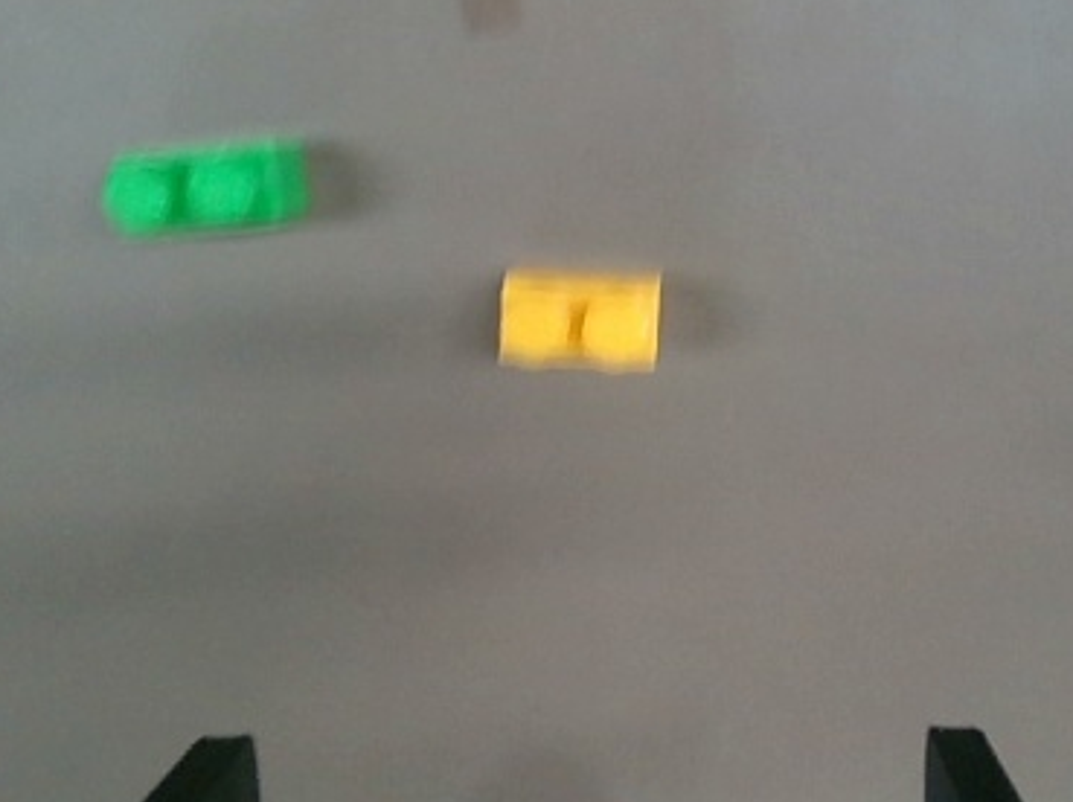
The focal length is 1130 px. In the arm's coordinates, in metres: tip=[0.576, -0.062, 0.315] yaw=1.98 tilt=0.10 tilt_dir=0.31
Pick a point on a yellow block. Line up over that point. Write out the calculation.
Yellow block: at (591, 321)
Where the gripper would land: (650, 348)
Offset right in the picture ≈ -0.022 m
Offset up in the picture ≈ 0.012 m
Picture right, in the arm's axes = (cos(yaw), sin(yaw)) = (cos(1.98), sin(1.98)) = (-0.398, 0.917)
Picture up, in the arm's axes = (-sin(yaw), cos(yaw)) = (-0.917, -0.398)
Move = offset right × picture right + offset up × picture up = -0.022 × (-0.398, 0.917) + 0.012 × (-0.917, -0.398) = (-0.002, -0.025) m
Goal = tip + move = (0.576, -0.062) + (-0.002, -0.025) = (0.574, -0.087) m
Length of the move = √((-0.002)² + (-0.025)²) = 0.025 m
Lined up already (within 0.02 m)? 0.025 ≥ 0.02, so no
